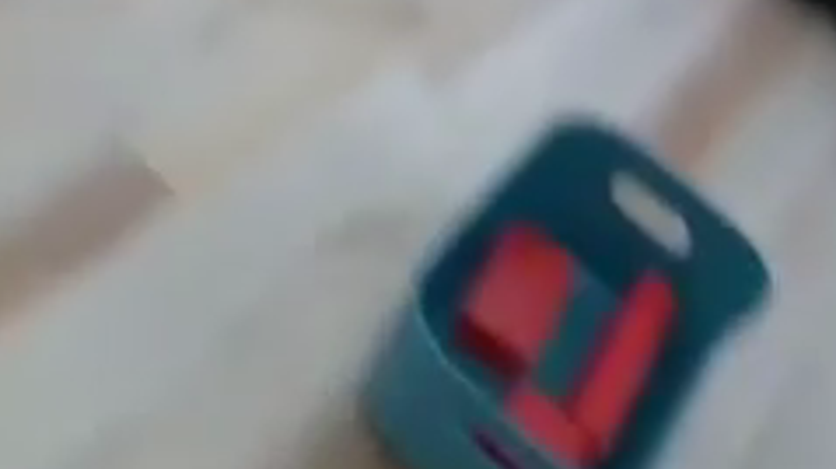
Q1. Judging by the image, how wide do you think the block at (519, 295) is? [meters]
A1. 0.036 m, roughly.

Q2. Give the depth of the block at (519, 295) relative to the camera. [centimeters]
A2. 42.4 cm or so.

